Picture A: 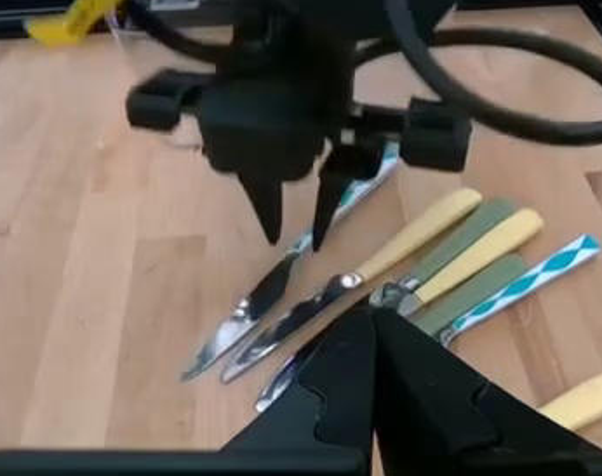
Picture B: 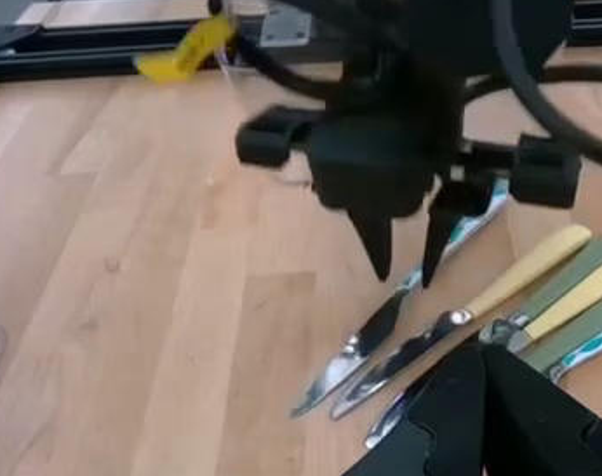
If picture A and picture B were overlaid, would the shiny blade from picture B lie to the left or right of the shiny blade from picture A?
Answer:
Right
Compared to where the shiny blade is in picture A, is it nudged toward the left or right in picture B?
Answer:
Right
